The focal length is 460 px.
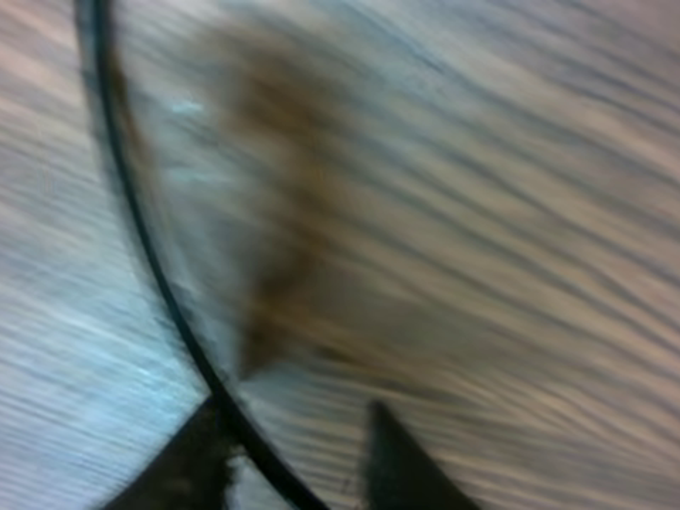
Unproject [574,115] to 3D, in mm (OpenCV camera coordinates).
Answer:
(49, -30, 101)

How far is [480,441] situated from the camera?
123mm

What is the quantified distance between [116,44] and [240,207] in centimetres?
4.0

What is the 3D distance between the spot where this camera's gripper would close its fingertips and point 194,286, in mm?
38

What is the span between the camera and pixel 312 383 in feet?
0.369

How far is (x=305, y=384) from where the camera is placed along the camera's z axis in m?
0.112

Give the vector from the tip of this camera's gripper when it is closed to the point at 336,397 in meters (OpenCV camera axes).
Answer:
(0.007, 0.001, 0.020)

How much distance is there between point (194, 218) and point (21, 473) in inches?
3.23

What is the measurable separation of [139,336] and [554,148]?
102 millimetres

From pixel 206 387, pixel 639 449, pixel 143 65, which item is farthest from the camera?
pixel 639 449

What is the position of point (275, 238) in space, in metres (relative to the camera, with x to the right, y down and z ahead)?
(-0.014, -0.004, 0.101)

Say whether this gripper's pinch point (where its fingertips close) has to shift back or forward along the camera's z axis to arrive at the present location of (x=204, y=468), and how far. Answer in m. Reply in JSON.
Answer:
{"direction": "back", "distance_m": 0.030}

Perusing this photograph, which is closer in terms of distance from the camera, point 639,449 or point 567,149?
point 567,149

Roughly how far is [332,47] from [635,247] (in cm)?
8.3

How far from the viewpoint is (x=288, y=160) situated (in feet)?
0.316

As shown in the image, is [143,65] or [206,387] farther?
[206,387]

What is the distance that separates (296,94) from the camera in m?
0.093

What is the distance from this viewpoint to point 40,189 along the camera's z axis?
0.301ft

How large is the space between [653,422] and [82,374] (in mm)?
147

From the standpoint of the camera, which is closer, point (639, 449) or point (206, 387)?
point (206, 387)

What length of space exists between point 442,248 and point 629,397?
67 mm

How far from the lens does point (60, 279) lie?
98 millimetres

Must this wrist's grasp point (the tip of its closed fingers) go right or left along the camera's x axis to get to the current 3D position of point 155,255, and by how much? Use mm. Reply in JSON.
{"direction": "left", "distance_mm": 33}

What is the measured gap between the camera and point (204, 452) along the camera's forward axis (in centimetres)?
6.8

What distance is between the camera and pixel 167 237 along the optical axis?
98mm

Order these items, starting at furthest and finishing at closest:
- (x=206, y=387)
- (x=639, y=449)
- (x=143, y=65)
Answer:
(x=639, y=449) > (x=206, y=387) > (x=143, y=65)

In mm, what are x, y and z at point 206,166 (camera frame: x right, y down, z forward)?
(-28, -19, 95)
